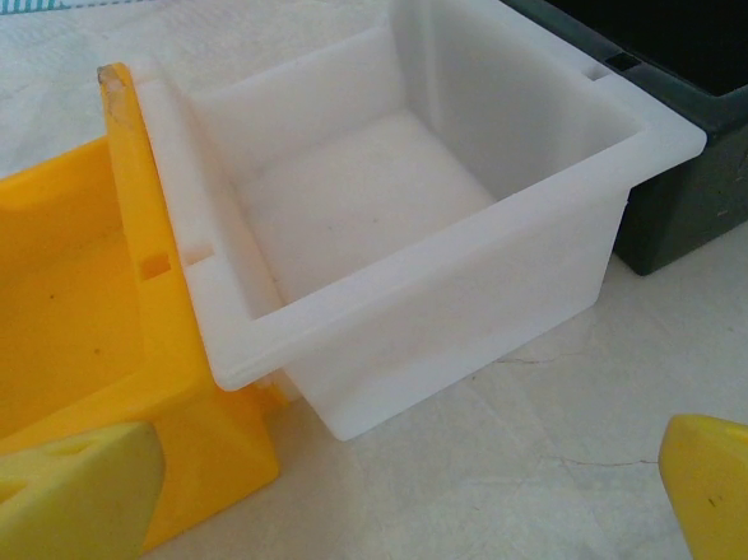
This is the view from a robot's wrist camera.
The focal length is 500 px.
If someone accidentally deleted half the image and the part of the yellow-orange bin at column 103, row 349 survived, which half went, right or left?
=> Right
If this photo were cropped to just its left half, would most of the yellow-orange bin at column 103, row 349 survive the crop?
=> Yes
